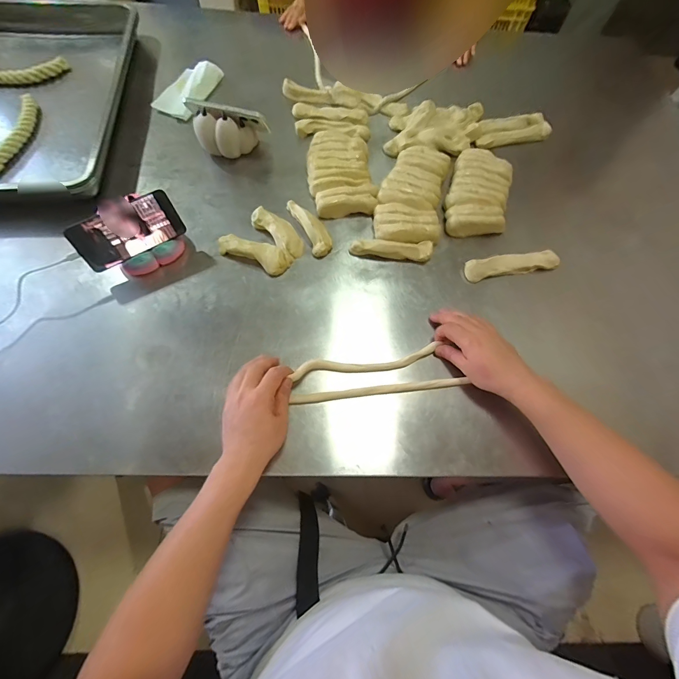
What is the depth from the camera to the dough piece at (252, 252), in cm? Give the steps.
Edges: (219, 237), (289, 267)
Real span parallel to the image plane ≈ 13.6 cm
Apparent span = sqrt((289 - 219)^2 + (267 - 237)^2) = 76 px
Focal length ≈ 330 px
Distance = focal length * real span / apparent span = 330 * 13.6 / 76 = 59.1 cm
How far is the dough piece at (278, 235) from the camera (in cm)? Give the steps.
Edges: (254, 210), (304, 253)
Real span parallel to the image plane ≈ 12.3 cm
Apparent span = sqrt((304 - 254)^2 + (253 - 210)^2) = 66 px
Distance = focal length * real span / apparent span = 330 * 12.3 / 66 = 61.5 cm
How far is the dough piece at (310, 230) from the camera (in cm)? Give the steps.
Edges: (291, 200), (323, 257)
Real span parallel to the image plane ≈ 12.6 cm
Apparent span = sqrt((323 - 291)^2 + (257 - 200)^2) = 65 px
Distance = focal length * real span / apparent span = 330 * 12.6 / 65 = 64.0 cm
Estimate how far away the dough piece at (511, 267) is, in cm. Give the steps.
Edges: (463, 273), (559, 257)
Real span parallel to the image plane ≈ 18.4 cm
Apparent span = sqrt((559 - 463)^2 + (273 - 257)^2) = 97 px
Distance = focal length * real span / apparent span = 330 * 18.4 / 97 = 62.6 cm
